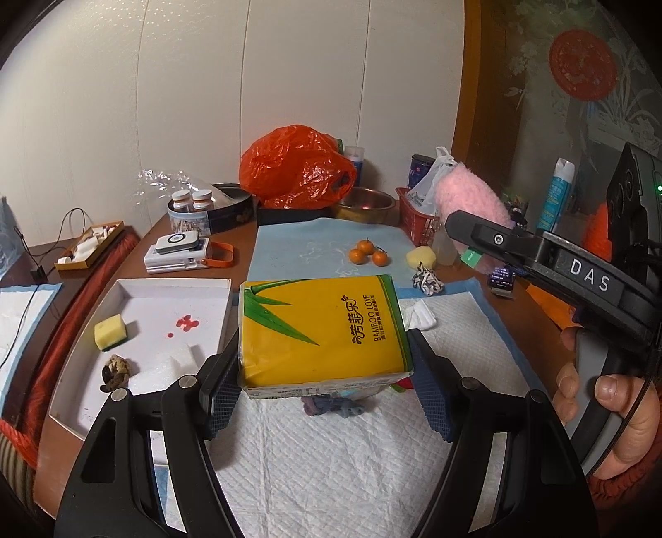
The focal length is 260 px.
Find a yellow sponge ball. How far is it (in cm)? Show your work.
Location: (421, 257)
Edge pixels: (405, 256), (436, 258)
Apparent span = √((436 − 405)² + (258 − 256)²) = 31 px
True span ≈ 6.8 cm
Depth = focal length × true span ÷ apparent span = 260 × 6.8 ÷ 31 = 57.0 cm
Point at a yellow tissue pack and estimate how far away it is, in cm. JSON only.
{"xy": [323, 327], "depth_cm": 10.1}
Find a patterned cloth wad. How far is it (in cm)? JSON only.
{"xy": [427, 282], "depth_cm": 45.4}
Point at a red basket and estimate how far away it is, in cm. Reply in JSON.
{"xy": [418, 226], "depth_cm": 59.9}
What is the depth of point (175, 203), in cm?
58.1
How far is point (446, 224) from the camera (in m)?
0.145
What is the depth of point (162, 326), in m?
0.347
